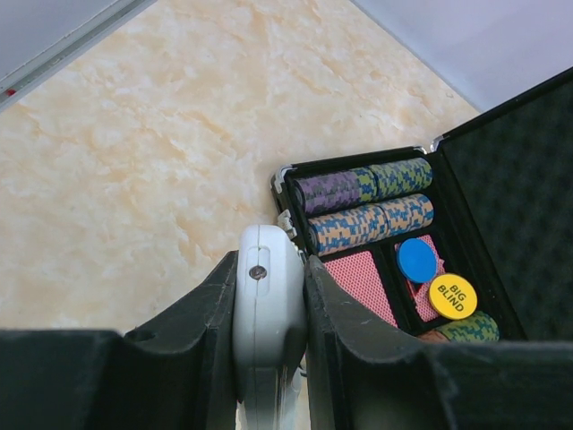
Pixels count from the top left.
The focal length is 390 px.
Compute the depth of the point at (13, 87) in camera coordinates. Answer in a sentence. The point at (13, 87) sits 35.5 centimeters from the camera.
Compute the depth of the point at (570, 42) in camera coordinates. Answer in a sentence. The point at (570, 42) sits 50.4 centimeters from the camera.
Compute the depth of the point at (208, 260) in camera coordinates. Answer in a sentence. The point at (208, 260) sits 37.0 centimeters from the camera.
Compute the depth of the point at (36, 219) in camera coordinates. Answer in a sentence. The point at (36, 219) sits 32.4 centimeters from the camera.
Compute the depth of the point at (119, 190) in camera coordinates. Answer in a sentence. The point at (119, 190) sits 35.8 centimeters from the camera.
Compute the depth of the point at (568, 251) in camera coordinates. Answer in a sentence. The point at (568, 251) sits 40.6 centimeters from the camera.
